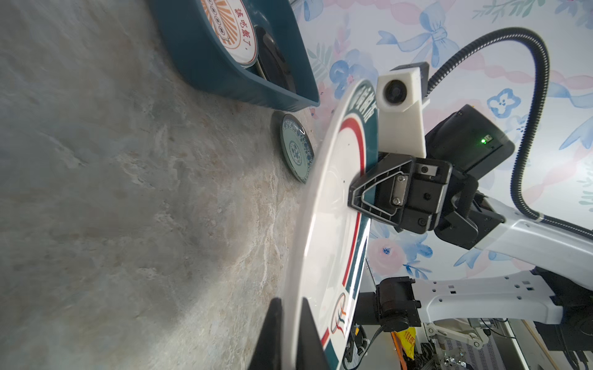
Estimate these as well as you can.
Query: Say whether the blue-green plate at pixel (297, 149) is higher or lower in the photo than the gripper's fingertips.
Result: Higher
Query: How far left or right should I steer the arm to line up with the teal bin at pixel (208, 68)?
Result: 8.5 cm to the left
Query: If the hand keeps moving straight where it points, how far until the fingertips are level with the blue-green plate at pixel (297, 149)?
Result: About 38.7 cm
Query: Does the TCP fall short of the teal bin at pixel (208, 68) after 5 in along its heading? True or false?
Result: True
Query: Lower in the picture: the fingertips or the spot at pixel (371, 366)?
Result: The spot at pixel (371, 366)
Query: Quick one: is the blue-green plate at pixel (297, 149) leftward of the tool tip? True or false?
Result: False
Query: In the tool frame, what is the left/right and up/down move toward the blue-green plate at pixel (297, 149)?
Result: 1.2 cm to the right, 4.9 cm down
